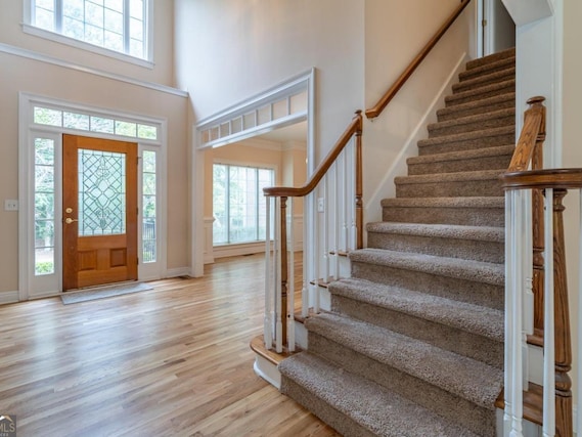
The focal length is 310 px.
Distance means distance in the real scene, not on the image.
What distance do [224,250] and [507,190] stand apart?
6.02 metres

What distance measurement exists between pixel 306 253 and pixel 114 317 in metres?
2.20

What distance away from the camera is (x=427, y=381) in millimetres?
1436

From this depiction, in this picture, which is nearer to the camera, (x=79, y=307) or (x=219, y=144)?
(x=79, y=307)

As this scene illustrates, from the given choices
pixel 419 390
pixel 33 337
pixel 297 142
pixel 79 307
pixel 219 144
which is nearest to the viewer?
pixel 419 390

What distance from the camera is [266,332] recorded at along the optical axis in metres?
2.08

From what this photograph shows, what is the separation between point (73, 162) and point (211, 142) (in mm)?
1795

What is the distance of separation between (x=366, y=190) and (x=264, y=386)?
1632mm

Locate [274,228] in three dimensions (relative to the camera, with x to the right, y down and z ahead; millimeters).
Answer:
(-111, 68, 2024)

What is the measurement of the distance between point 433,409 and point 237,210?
19.5 ft

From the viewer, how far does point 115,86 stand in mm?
4145

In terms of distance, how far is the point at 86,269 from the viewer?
3972 mm

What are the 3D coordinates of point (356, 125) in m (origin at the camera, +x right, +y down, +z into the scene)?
(0.51, -0.73, 2.43)

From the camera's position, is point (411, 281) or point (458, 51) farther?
point (458, 51)

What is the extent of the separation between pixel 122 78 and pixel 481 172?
4489mm

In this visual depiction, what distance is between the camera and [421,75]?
10.0 feet

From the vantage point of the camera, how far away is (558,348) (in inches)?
44.8

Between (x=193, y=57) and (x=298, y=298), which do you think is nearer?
(x=298, y=298)

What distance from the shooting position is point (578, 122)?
1541 millimetres

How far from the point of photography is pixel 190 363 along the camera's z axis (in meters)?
2.19

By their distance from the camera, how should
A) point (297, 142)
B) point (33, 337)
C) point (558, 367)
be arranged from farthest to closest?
point (297, 142), point (33, 337), point (558, 367)

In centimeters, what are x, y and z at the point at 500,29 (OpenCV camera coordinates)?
(279, -253, 423)

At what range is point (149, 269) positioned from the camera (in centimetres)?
451
